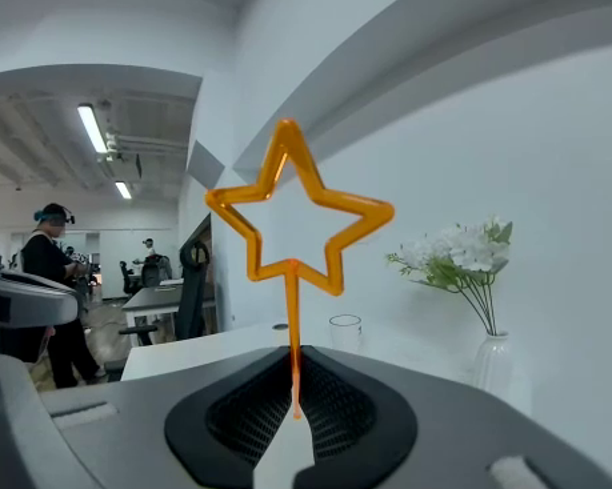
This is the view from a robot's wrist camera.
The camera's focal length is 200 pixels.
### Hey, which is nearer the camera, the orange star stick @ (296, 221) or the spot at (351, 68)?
spot at (351, 68)

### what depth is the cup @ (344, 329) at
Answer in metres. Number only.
0.440

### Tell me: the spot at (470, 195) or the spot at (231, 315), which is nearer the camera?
spot at (470, 195)

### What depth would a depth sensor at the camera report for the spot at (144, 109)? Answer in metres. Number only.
2.084

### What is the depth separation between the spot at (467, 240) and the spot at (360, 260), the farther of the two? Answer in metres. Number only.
0.308

